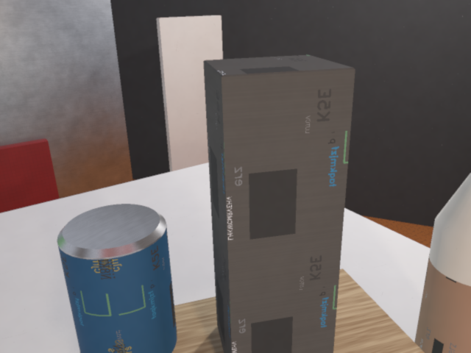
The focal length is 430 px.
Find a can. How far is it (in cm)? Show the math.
Pixel: (119, 279)
Edge pixels: (66, 286), (170, 275)
Size in the image = √((170 − 66)² + (286 − 275)²) = 105 px
True size ≈ 7.0 cm
Depth = focal length × true size ÷ size in the image = 430 × 7.0 ÷ 105 = 28.7 cm
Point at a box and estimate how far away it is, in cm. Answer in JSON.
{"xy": [277, 198], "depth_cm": 25.0}
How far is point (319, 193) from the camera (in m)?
0.25
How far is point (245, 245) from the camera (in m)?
0.26
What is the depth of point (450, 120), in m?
2.21
